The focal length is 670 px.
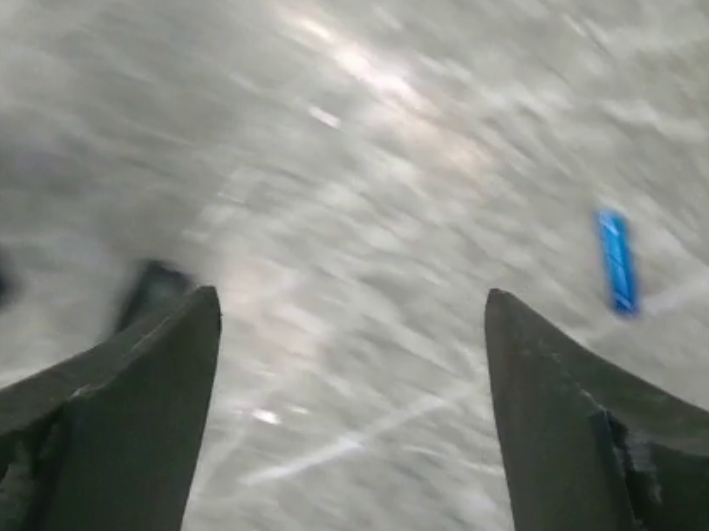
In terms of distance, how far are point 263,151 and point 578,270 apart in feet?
0.511

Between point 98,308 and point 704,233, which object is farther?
point 98,308

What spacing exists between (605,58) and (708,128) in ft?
0.174

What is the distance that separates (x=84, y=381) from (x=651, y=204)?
10.00 inches

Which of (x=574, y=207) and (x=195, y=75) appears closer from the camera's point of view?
(x=574, y=207)

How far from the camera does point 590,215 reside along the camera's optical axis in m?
0.289

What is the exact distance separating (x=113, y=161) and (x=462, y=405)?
20.9cm

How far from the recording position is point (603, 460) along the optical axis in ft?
0.241

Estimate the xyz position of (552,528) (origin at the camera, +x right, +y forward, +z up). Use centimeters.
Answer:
(2.8, 9.6, -3.7)

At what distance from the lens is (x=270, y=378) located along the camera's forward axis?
318mm

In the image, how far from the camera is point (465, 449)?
297mm

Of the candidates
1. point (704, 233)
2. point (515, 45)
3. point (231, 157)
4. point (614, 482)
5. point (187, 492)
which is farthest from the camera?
point (231, 157)

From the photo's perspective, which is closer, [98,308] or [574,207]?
[574,207]

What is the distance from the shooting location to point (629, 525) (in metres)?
0.067

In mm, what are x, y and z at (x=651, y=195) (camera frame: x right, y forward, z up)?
(128, 283, 30)

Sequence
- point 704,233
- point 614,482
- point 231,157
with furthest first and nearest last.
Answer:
1. point 231,157
2. point 704,233
3. point 614,482

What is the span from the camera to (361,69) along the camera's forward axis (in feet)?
1.030

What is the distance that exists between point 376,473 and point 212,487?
79mm

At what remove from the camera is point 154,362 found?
10.9cm

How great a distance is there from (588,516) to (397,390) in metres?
0.227

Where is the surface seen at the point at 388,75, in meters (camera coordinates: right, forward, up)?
(0.016, 0.311, 0.089)

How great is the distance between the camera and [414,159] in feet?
1.006

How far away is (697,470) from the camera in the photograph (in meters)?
0.052
